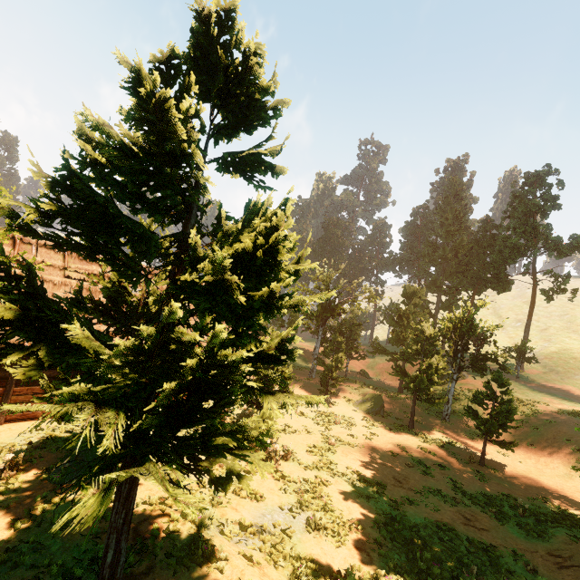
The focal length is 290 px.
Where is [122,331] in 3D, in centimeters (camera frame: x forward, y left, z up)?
(1001, 577, -142)

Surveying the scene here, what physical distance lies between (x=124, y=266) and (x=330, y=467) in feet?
47.0

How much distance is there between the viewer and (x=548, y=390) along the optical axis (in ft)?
114

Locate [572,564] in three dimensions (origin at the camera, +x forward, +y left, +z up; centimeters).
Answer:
(1050, -1022, -993)

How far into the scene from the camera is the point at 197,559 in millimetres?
7023

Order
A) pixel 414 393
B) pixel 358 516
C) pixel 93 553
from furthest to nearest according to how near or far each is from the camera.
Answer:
pixel 414 393, pixel 358 516, pixel 93 553

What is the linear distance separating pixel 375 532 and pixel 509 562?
5053mm

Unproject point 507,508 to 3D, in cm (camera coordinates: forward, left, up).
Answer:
(1434, -1073, -1082)

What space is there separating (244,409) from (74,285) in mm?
11740

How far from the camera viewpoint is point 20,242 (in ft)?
46.3

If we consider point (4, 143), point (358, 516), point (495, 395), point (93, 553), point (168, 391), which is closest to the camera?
point (168, 391)

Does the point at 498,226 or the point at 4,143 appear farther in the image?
the point at 4,143

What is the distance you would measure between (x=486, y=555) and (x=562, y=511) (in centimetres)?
819

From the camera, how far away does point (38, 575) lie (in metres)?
6.34

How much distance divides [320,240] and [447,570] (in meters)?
62.7

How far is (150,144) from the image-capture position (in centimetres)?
405

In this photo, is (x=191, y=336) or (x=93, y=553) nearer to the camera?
(x=191, y=336)

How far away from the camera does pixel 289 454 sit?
14.6 meters

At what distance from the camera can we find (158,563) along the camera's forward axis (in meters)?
6.79

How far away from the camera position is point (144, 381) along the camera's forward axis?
12.6ft

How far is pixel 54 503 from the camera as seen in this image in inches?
326

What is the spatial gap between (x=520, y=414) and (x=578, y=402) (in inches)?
390

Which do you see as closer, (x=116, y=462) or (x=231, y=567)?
(x=116, y=462)
